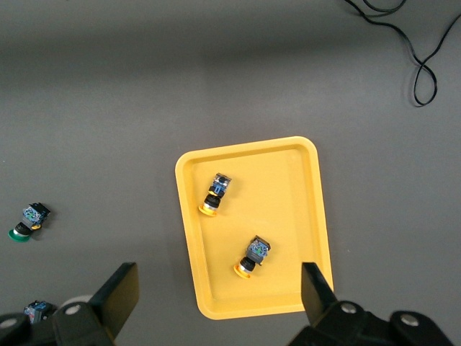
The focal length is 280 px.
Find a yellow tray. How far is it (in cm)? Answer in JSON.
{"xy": [272, 201], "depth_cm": 55.0}
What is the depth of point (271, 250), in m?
0.558
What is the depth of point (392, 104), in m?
0.521
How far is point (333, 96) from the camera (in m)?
0.527
